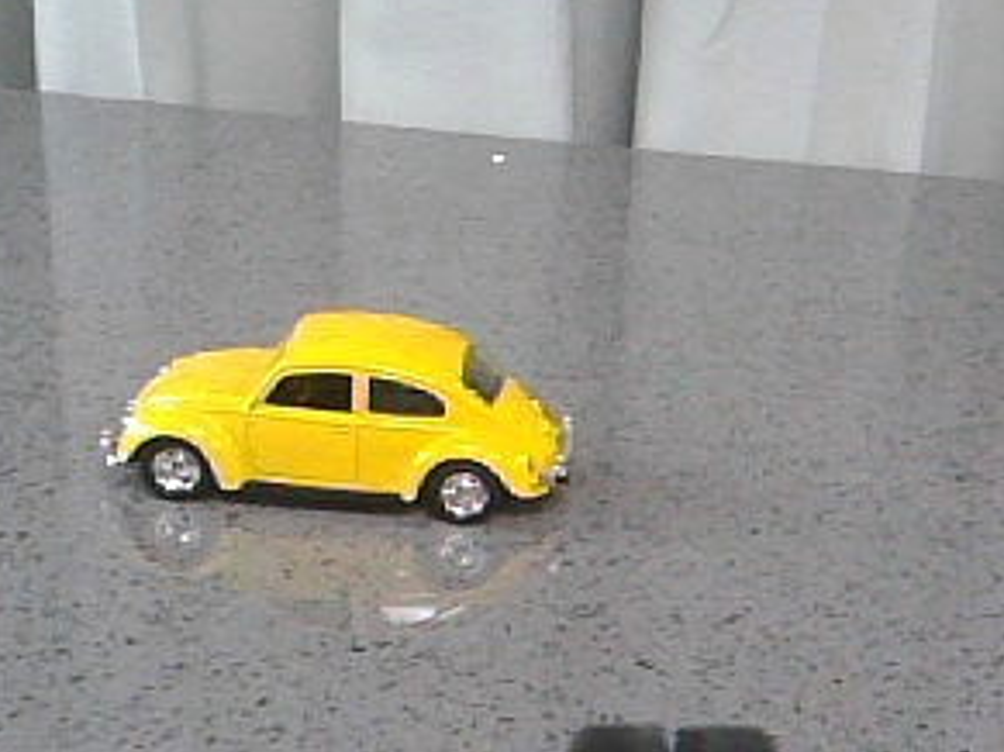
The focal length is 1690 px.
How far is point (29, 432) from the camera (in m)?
0.437
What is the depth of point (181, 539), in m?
0.393
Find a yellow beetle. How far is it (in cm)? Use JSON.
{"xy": [377, 401], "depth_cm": 40.3}
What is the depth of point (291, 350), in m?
0.408
